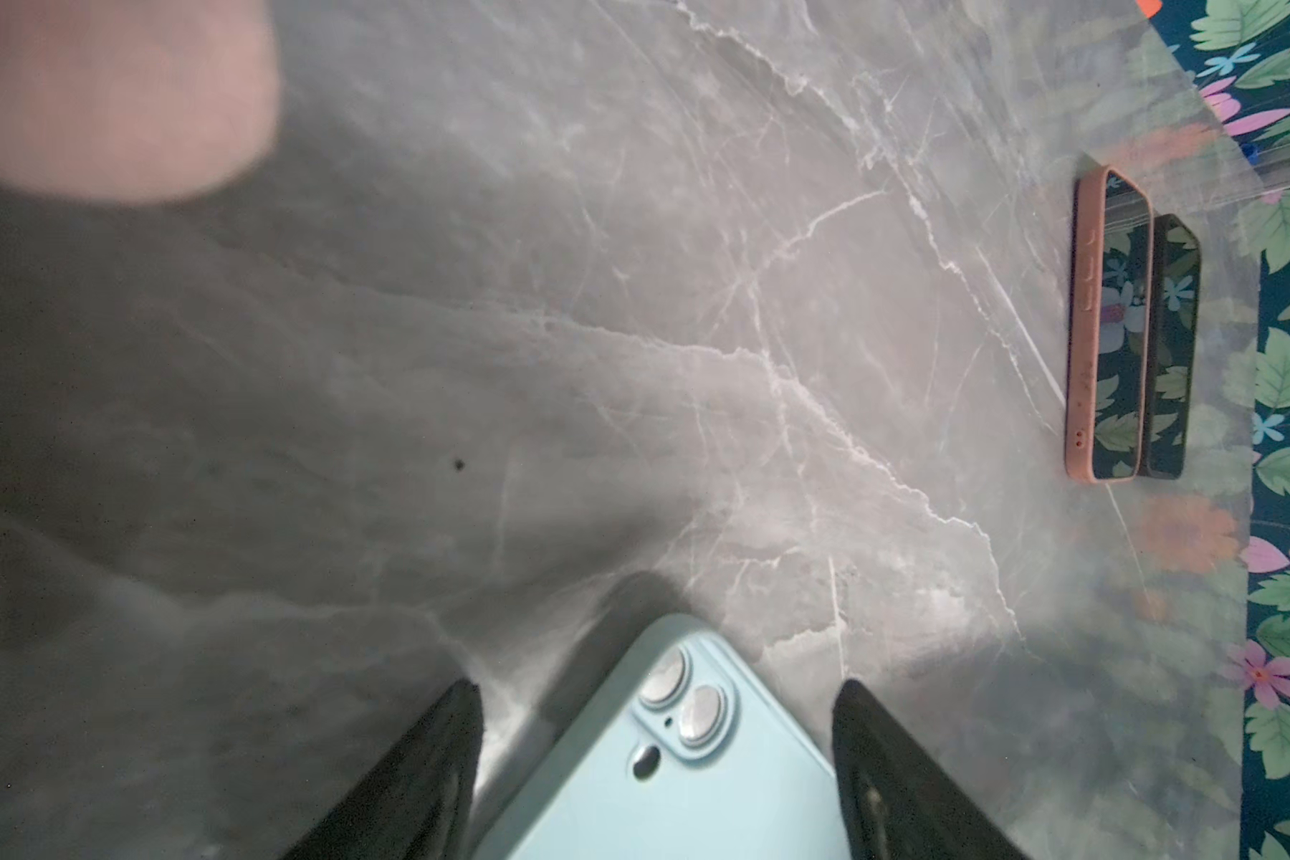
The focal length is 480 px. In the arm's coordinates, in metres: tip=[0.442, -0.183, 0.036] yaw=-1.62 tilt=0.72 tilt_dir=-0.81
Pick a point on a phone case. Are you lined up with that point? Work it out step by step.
Phone case: at (738, 795)
Where the gripper would land, going straight down: (607, 669)
Gap right in the picture ≈ 0.041 m
Gap up in the picture ≈ -0.043 m
Picture right, in the arm's axes = (cos(yaw), sin(yaw)) = (cos(-1.62), sin(-1.62)) = (-0.049, -0.999)
Picture up, in the arm's axes = (-sin(yaw), cos(yaw)) = (0.999, -0.049)
Move = gap right * picture right + gap up * picture up = 0.041 * (-0.049, -0.999) + (-0.043) * (0.999, -0.049) = (-0.045, -0.039) m
New position = tip + move = (0.442, -0.183) + (-0.045, -0.039) = (0.397, -0.222) m
Distance to move = sqrt((-0.045)^2 + (-0.039)^2) = 0.060 m
Lined up (within 0.02 m)? 0.060 >= 0.02, so no
